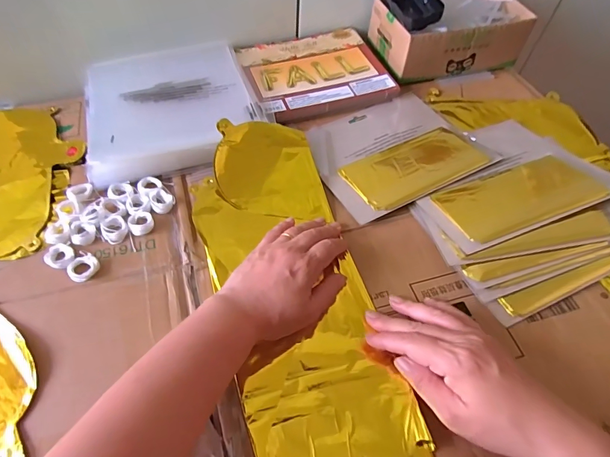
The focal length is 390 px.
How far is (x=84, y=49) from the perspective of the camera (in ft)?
1.94

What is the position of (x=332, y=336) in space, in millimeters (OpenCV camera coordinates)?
(24, 99, 359)

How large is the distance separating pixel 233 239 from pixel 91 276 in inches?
5.87

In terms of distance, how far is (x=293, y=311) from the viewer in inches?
13.25

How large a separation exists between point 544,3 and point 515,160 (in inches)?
17.17

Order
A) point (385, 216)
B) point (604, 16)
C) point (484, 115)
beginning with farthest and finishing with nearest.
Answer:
point (604, 16) > point (484, 115) > point (385, 216)

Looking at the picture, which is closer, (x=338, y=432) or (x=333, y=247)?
(x=338, y=432)

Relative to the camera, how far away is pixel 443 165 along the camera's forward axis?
465 mm

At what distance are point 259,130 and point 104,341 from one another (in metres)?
0.28

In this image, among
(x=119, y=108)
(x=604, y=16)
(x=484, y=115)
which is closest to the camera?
(x=119, y=108)

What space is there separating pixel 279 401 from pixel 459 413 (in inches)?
5.39

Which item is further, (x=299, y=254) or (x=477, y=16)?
(x=477, y=16)

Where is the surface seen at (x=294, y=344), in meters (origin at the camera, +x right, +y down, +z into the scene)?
(-0.010, 0.104, 0.351)

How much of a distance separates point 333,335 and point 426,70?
1.331ft

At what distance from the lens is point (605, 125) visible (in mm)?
1132

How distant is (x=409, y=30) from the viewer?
20.67 inches

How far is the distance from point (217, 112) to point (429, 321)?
354 mm

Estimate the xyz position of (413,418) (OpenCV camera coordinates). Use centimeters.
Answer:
(8.5, 15.1, 31.9)

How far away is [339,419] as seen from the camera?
318mm

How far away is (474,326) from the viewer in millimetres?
334

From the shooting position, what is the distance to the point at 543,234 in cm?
40.8

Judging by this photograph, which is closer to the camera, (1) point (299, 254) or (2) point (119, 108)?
(1) point (299, 254)

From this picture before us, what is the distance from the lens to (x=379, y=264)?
16.08 inches
